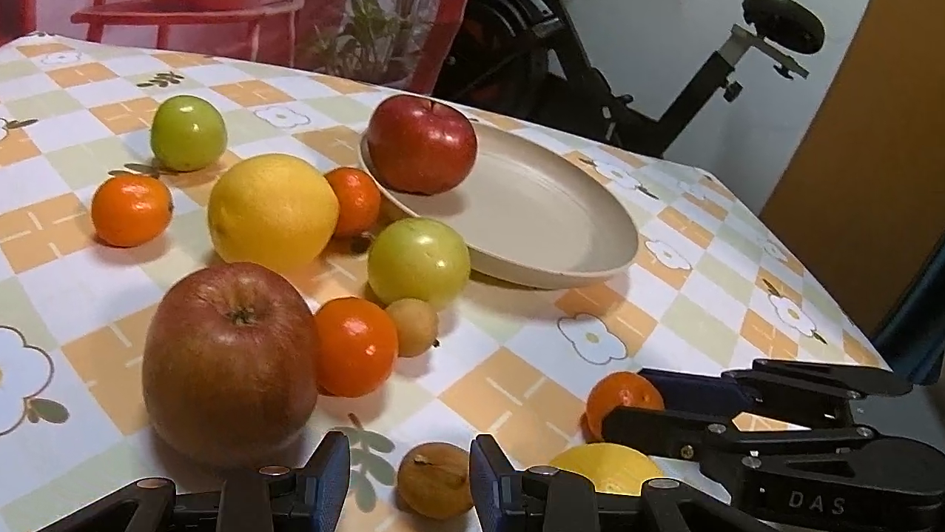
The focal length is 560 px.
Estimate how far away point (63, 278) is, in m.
0.22
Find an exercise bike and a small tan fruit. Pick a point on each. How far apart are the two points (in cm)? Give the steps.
Exercise bike: at (518, 20), depth ≈ 125.6 cm
Small tan fruit: at (431, 475), depth ≈ 17.8 cm
Difference across the image ≈ 85.3 cm
Depth difference = 125.6 - 17.8 = 107.8 cm
Distance = √(difference across the image² + depth difference²) = √(85.3² + 107.8²) = 137.5 cm
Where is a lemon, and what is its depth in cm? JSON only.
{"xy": [271, 210], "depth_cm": 22.8}
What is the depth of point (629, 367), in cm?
28.4
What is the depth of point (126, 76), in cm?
40.4
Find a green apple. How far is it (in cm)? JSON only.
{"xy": [189, 137], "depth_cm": 28.9}
